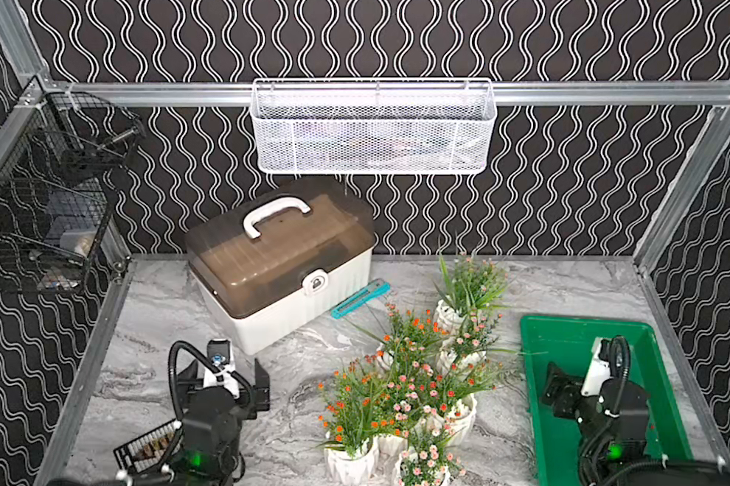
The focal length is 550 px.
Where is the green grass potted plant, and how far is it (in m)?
(473, 283), 1.020 m
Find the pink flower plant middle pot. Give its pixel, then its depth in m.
(477, 333), 0.924 m
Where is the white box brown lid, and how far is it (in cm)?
(262, 267), 92.2 cm
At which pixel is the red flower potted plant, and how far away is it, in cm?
(413, 334), 91.5 cm
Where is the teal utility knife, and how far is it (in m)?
(376, 289), 1.154 m
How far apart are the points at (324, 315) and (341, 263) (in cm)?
12.8
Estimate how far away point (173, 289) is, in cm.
117.6
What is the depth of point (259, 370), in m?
0.856
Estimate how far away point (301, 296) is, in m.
1.001
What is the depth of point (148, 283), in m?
1.179
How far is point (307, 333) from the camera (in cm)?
109.3
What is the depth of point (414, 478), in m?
0.777
